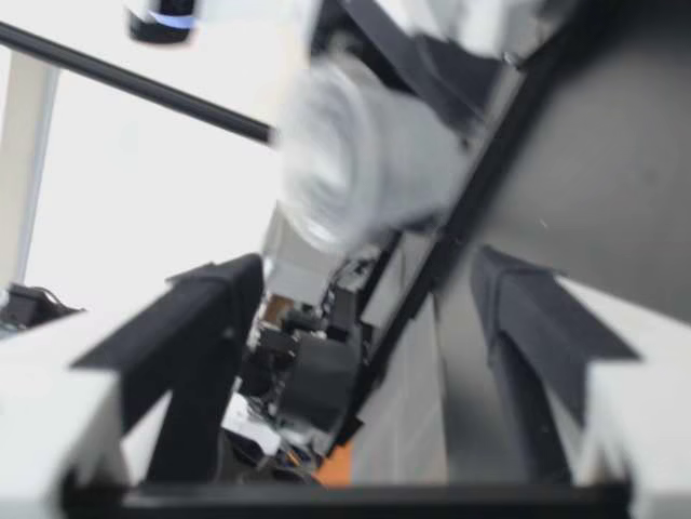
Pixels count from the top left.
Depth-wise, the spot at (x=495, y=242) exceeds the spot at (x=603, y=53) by 7.8 centimetres.
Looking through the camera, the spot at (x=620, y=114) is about 41.1 centimetres away.
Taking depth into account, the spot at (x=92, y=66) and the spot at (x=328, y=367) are 41.3 centimetres apart.
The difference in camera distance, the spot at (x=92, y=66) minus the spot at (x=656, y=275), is 42.1 centimetres.
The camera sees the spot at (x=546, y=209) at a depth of 46.8 centimetres.
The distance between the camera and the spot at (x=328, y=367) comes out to 74.9 centimetres.
